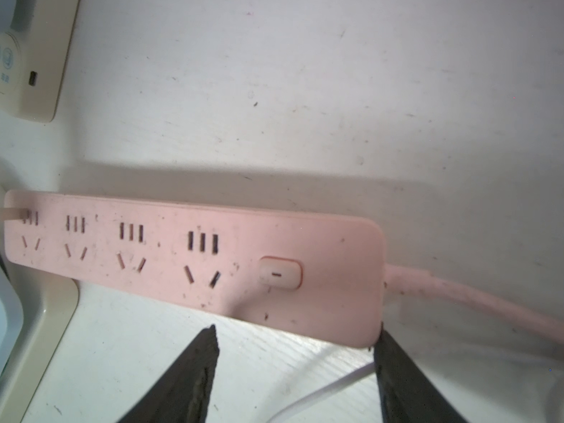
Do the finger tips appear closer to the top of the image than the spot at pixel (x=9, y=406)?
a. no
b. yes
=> b. yes
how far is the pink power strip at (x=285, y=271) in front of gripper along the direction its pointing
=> 0.9cm
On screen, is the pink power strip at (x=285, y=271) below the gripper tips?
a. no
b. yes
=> a. no
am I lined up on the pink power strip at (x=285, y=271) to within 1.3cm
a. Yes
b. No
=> b. No
